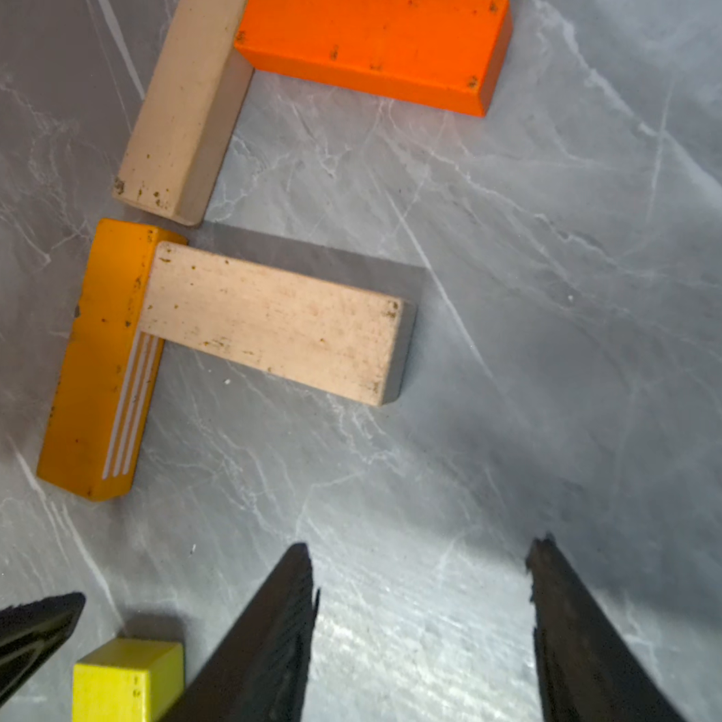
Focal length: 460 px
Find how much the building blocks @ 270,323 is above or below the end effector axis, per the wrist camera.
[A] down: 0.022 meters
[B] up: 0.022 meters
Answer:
B
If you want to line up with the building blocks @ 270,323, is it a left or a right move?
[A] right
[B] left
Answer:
B
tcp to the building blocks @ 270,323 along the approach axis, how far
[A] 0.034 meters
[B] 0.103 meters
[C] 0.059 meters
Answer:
C
